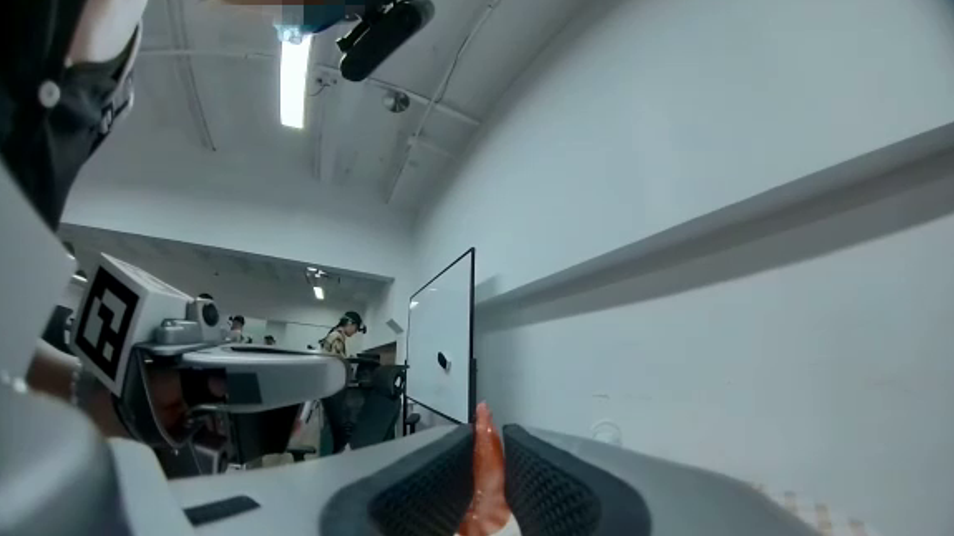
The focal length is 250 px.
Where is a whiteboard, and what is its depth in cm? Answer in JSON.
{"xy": [443, 306], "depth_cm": 155.6}
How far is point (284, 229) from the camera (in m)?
2.461
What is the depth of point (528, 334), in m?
1.328
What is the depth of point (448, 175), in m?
2.381
